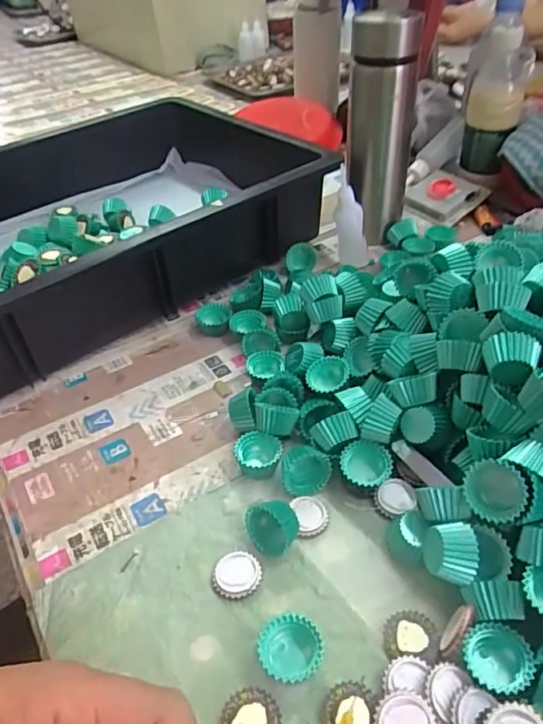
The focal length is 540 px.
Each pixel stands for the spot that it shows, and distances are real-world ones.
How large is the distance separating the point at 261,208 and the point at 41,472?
0.948ft

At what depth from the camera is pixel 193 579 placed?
31.6 centimetres

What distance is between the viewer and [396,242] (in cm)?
58.2

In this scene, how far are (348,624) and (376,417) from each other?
0.125 metres

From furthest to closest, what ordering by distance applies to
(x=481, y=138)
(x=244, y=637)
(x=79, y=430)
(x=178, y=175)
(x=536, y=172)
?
(x=178, y=175) → (x=481, y=138) → (x=536, y=172) → (x=79, y=430) → (x=244, y=637)

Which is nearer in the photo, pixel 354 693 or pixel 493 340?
pixel 354 693

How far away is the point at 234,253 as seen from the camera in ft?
1.695

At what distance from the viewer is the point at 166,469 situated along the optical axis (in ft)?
1.239

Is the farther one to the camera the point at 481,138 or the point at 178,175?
the point at 178,175

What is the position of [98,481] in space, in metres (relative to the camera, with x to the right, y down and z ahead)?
(-0.119, 0.082, 0.374)

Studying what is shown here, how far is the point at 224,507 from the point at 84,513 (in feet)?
0.301

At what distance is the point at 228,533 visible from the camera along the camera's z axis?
33.8 cm

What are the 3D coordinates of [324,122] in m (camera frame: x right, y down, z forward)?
(0.076, -0.343, 0.775)

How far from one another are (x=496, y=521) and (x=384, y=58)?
0.407 metres

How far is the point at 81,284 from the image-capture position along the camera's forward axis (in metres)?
0.414

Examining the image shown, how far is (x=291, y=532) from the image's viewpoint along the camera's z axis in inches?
12.70

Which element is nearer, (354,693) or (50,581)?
(354,693)

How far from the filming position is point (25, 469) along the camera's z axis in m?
0.382

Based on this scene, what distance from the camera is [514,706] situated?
0.241 meters

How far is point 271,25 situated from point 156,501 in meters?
1.510

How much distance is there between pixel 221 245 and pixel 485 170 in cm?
37.4

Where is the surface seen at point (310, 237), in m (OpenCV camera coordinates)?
(0.042, -0.136, 0.593)

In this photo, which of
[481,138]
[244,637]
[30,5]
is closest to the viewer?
[244,637]
